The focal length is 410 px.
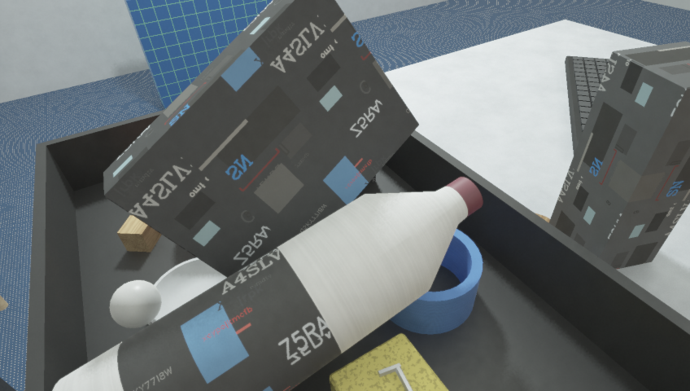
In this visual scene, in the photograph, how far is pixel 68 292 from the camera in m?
0.375

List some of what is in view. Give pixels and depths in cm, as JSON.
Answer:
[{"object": "block", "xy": [137, 235], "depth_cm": 43.6}, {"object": "bottle", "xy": [293, 301], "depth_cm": 25.2}, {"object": "box", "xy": [264, 138], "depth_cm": 31.0}, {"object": "ball", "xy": [135, 304], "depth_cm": 33.4}]

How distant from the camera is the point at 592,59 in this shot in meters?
0.756

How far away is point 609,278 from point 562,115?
0.407 metres

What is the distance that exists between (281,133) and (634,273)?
365 millimetres

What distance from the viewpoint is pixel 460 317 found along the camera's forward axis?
353 millimetres

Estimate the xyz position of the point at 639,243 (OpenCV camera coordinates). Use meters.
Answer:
(0.276, 0.045, 0.383)

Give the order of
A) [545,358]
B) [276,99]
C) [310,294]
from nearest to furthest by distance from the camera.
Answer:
1. [310,294]
2. [276,99]
3. [545,358]

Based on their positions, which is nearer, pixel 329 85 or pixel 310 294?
pixel 310 294

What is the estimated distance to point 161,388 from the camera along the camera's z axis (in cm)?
23.0

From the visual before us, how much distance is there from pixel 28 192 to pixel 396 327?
5.788ft

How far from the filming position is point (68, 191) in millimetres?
519

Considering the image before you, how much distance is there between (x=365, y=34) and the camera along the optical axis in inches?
109.66

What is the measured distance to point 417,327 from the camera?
13.93 inches

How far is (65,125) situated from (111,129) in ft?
5.997

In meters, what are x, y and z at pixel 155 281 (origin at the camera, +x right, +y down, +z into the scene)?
(-0.195, 0.088, 0.419)

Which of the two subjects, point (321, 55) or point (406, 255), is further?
point (321, 55)

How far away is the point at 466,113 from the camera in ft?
2.163
